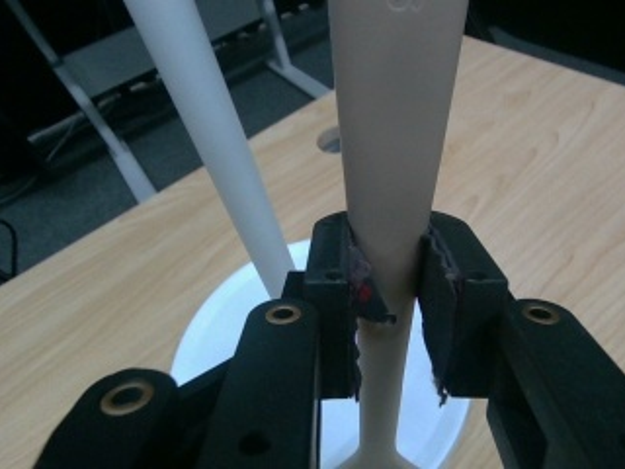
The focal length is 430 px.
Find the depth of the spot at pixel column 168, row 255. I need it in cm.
About 41.0 centimeters
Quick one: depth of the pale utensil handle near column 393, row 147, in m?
About 0.076 meters
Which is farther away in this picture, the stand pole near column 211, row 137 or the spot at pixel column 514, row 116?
The spot at pixel column 514, row 116
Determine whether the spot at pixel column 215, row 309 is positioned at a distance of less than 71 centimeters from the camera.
Yes
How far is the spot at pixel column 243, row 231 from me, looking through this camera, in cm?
About 20.0 centimeters
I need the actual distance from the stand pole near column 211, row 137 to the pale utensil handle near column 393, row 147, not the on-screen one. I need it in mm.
About 115 millimeters
